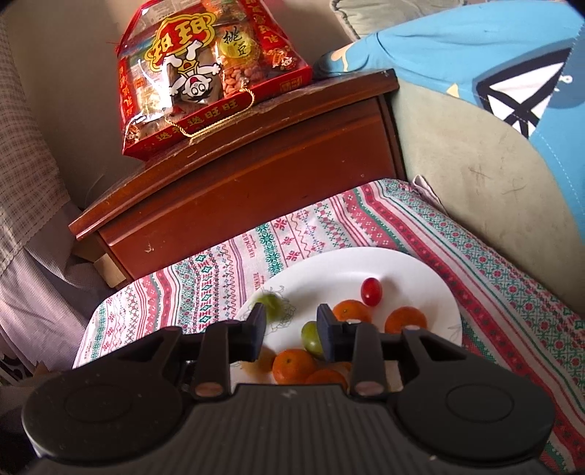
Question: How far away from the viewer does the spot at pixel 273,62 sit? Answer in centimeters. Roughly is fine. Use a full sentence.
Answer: Relative to the camera, the spot at pixel 273,62 sits at a depth of 41 cm.

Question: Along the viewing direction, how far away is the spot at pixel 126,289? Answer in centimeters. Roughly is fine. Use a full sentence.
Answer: As far as I can tell, the spot at pixel 126,289 is 37 cm from the camera.

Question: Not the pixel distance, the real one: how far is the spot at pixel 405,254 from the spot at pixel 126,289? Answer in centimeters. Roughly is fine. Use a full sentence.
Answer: Going straight from the spot at pixel 405,254 to the spot at pixel 126,289 covers 39 cm.

